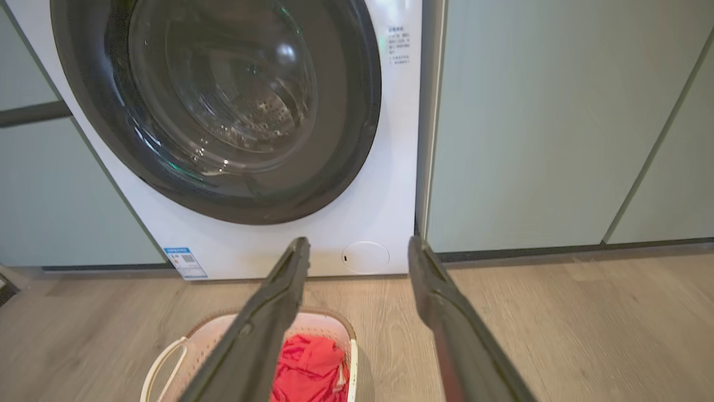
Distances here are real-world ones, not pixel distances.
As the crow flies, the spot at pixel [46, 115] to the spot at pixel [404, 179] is 68 centimetres.
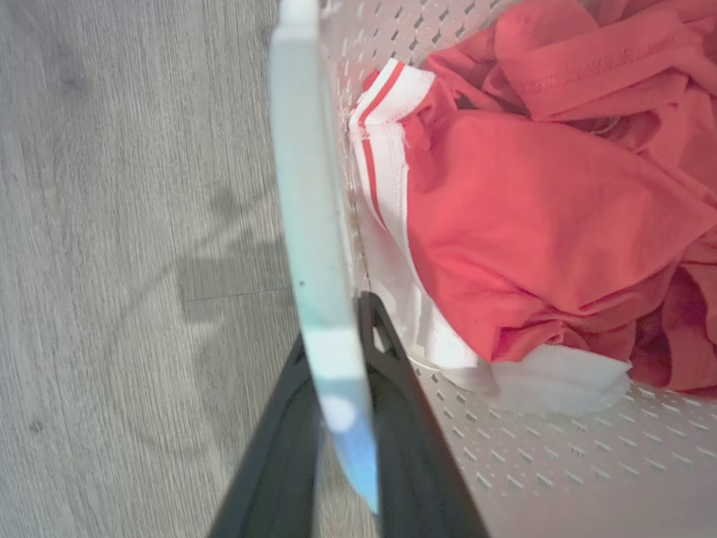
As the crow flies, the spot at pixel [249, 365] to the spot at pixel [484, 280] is 19 centimetres.
